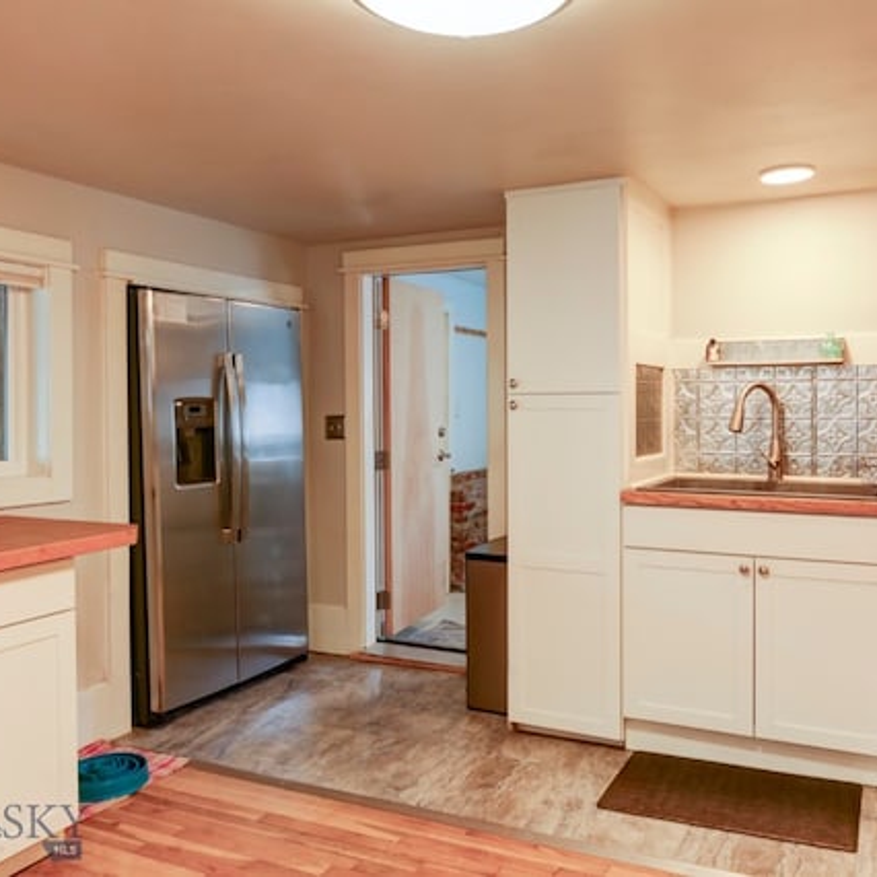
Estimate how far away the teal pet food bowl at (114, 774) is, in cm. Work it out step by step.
Edge pixels: (78, 783), (150, 769)
Physical size ≈ 23.4 cm
Size in the image = √((150 − 78)² + (783 − 769)²) = 73 px
Focal length ≈ 840 px
Distance from the camera = focal length × physical size ÷ size in the image = 840 × 23.4 ÷ 73 = 269.3 cm
